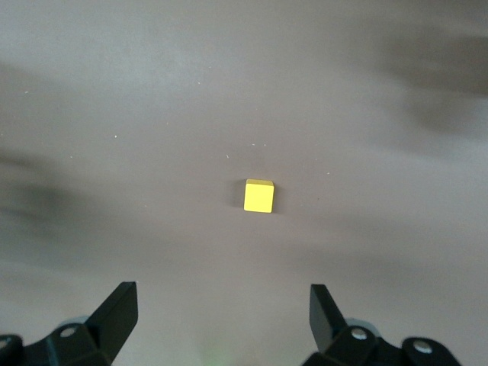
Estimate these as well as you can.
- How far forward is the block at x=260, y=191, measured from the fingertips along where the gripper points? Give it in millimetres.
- Looking down the gripper's axis, the fingertips are behind the block at x=260, y=191 by 365 millimetres.
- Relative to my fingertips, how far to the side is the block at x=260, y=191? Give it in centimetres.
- The side-to-side move that centers the gripper on the block at x=260, y=191 is 4.0 centimetres right.
